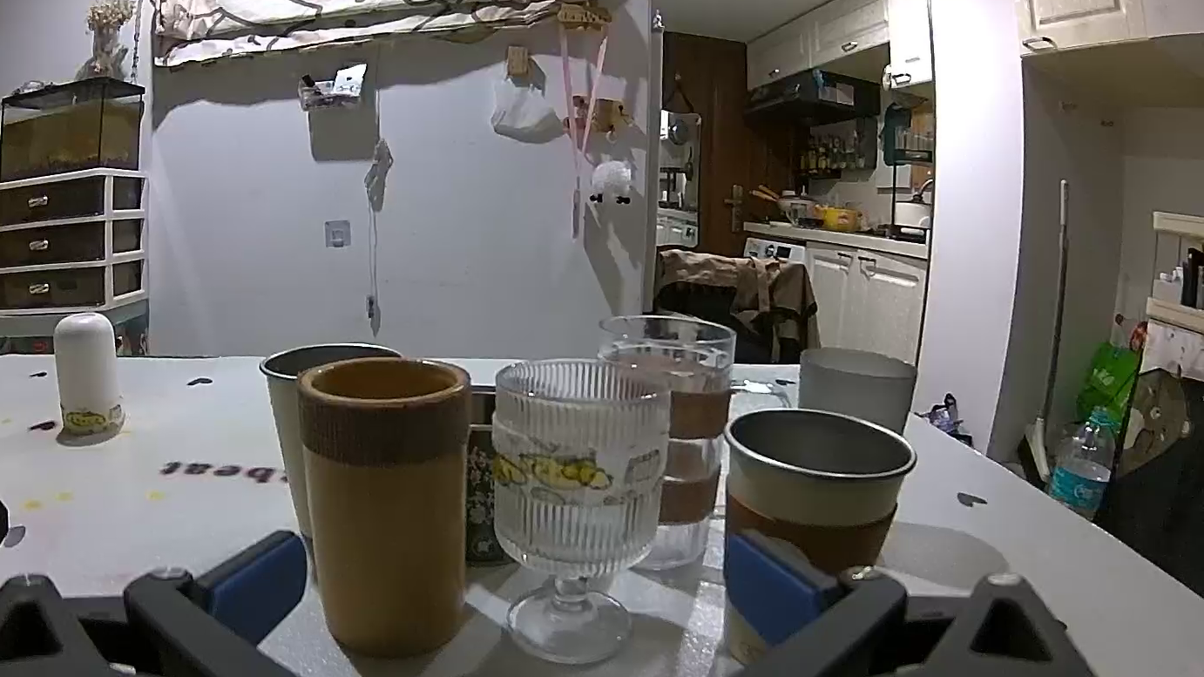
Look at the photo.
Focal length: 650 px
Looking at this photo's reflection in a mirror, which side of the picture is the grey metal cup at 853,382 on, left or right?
left
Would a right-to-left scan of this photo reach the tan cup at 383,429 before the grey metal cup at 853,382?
no
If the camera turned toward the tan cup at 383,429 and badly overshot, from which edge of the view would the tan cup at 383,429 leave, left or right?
right
